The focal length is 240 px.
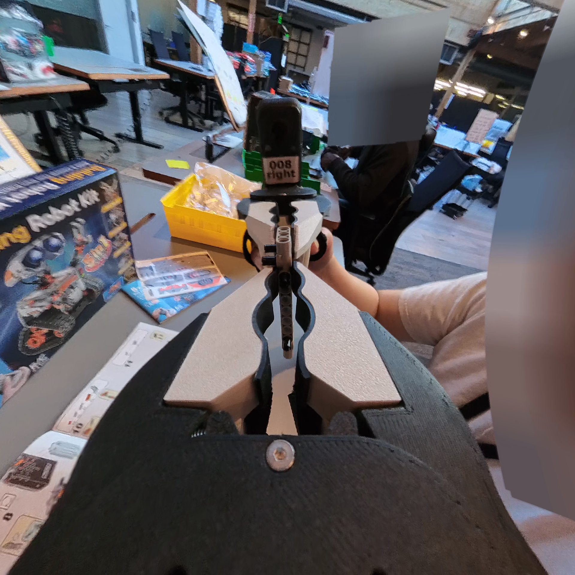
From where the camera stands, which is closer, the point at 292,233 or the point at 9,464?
the point at 292,233

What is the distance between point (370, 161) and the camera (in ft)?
3.487

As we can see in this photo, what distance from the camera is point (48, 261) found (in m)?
0.311

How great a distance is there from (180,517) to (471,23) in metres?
8.139

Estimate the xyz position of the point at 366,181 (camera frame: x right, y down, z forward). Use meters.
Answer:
(0.352, -0.471, 1.076)

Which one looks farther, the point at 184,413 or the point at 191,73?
the point at 191,73

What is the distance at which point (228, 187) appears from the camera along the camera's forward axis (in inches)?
27.59

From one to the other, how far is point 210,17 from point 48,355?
245.56 inches

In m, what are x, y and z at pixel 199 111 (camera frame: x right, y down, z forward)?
(-1.714, -3.413, 4.672)

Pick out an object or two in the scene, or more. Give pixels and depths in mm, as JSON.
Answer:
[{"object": "leaflet", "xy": [177, 283], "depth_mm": 531}, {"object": "grey table", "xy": [90, 355], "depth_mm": 384}, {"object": "robot kit box", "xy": [56, 249], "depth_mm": 317}]

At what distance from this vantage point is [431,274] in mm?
2253

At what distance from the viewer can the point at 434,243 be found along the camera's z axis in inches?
110.69

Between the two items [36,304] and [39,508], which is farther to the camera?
[36,304]

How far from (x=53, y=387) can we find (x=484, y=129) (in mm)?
4298

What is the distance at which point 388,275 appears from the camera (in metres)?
2.076

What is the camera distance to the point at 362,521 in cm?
4.2

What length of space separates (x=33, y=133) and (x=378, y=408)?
3.912 meters

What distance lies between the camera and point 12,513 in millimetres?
244
